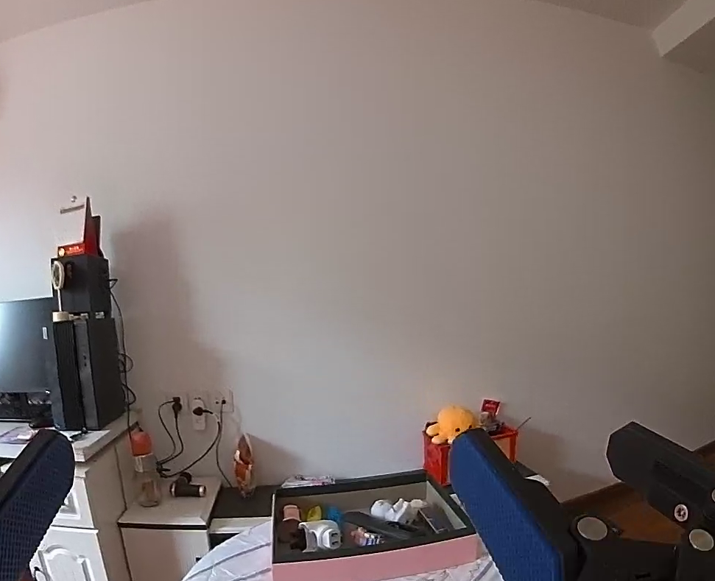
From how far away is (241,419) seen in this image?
1.576 m

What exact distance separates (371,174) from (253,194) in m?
0.461

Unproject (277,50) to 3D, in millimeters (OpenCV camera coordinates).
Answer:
(-295, -1018, 1713)

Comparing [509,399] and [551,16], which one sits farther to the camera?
[551,16]

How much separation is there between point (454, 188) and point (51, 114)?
174.2 centimetres

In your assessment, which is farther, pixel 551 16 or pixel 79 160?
pixel 551 16

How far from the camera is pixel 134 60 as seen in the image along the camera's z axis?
5.268 ft

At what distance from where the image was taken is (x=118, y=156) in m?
1.568

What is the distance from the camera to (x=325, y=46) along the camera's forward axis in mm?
1750

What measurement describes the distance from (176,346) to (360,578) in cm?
126.0

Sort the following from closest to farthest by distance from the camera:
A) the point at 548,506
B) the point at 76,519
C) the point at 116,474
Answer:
the point at 548,506
the point at 76,519
the point at 116,474

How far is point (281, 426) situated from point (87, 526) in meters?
0.788

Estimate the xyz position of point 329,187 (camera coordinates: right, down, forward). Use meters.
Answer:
(-0.099, -0.391, 1.698)

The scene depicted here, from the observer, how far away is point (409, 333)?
5.600 ft

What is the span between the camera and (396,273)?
1.715 metres

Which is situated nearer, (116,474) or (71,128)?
(116,474)

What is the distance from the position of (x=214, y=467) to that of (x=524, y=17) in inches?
100.33

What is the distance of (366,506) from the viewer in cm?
72.9

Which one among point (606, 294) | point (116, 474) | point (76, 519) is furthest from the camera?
point (606, 294)

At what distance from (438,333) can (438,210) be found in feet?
1.570

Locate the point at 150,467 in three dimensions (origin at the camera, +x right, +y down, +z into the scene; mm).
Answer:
(-639, 572, 1261)

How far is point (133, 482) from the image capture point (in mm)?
1260

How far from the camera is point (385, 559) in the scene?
50.9cm
